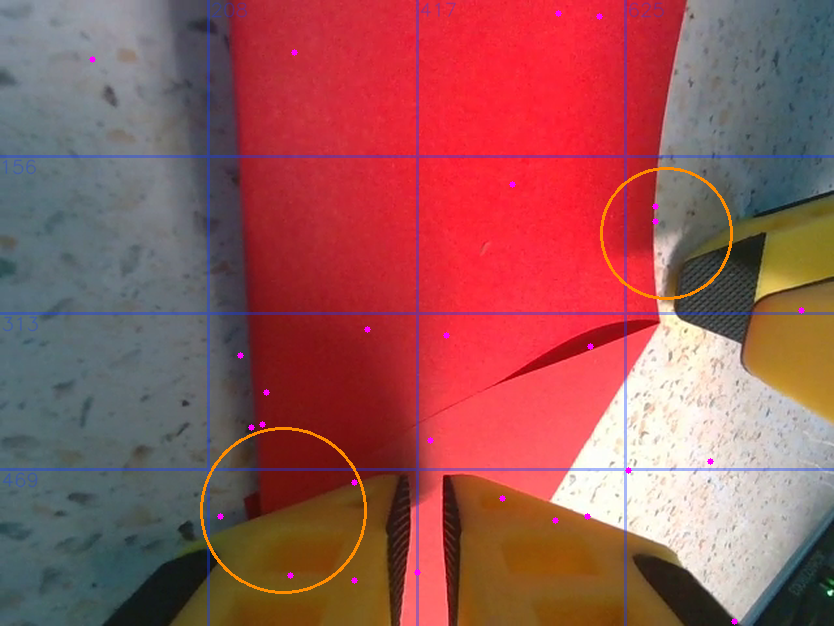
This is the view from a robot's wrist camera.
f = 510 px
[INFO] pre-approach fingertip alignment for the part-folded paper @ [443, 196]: right 0 centimetres; up 5 centimetres
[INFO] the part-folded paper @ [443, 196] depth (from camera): 8 centimetres
